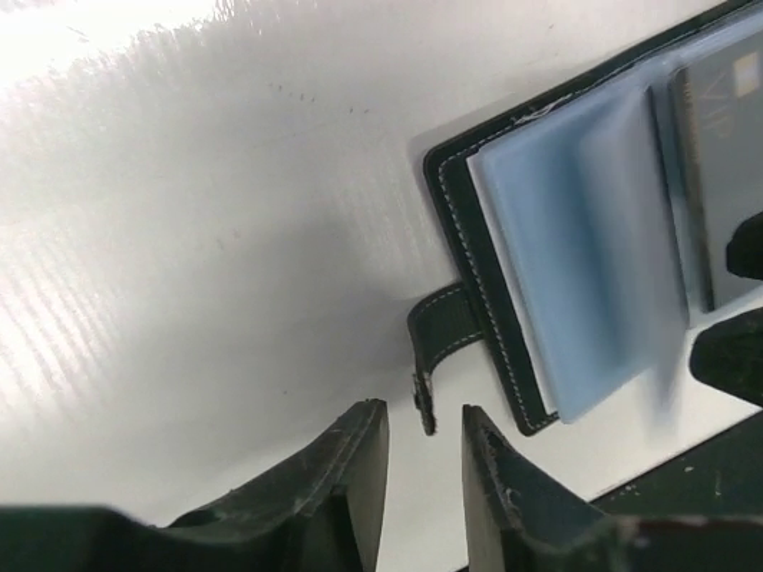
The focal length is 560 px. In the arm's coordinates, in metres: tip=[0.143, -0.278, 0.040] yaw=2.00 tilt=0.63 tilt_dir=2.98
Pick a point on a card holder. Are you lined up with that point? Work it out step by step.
Card holder: at (568, 197)
Spot straight below the gripper: (388, 366)
Error right in the image: about 0.056 m
Error up in the image: about 0.050 m
Image right, in the arm's axes = (cos(yaw), sin(yaw)) = (cos(2.00), sin(2.00)) = (-0.416, 0.909)
Image up, in the arm's axes = (-sin(yaw), cos(yaw)) = (-0.909, -0.416)
Move = error right * image right + error up * image up = 0.056 * (-0.416, 0.909) + 0.050 * (-0.909, -0.416) = (-0.069, 0.030) m
Target = tip + move = (0.143, -0.278) + (-0.069, 0.030) = (0.074, -0.248) m
Length of the move = sqrt((-0.069)^2 + 0.030^2) = 0.075 m
Lined up (within 0.02 m)? 0.075 >= 0.02, so no
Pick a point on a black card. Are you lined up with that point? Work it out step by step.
Black card: at (746, 101)
Spot straight below the gripper: (388, 366)
Error right in the image: about 0.126 m
Error up in the image: about 0.079 m
Image right, in the arm's axes = (cos(yaw), sin(yaw)) = (cos(2.00), sin(2.00)) = (-0.416, 0.909)
Image up, in the arm's axes = (-sin(yaw), cos(yaw)) = (-0.909, -0.416)
Move = error right * image right + error up * image up = 0.126 * (-0.416, 0.909) + 0.079 * (-0.909, -0.416) = (-0.124, 0.082) m
Target = tip + move = (0.143, -0.278) + (-0.124, 0.082) = (0.019, -0.196) m
Length of the move = sqrt((-0.124)^2 + 0.082^2) = 0.149 m
Lined up (within 0.02 m)? 0.149 >= 0.02, so no
